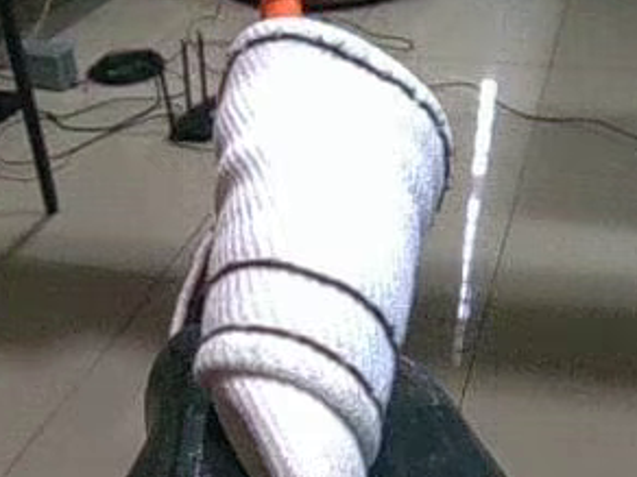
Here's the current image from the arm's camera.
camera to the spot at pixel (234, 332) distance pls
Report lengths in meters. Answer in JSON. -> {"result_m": 0.064}
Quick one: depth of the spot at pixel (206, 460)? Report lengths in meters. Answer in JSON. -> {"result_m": 0.063}
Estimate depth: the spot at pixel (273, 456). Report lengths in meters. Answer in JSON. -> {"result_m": 0.063}
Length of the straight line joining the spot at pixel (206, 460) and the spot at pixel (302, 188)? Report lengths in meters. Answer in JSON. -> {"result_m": 0.024}
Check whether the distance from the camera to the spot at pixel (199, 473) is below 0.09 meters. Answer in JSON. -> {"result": true}
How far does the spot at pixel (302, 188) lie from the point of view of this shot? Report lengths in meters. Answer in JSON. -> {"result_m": 0.074}
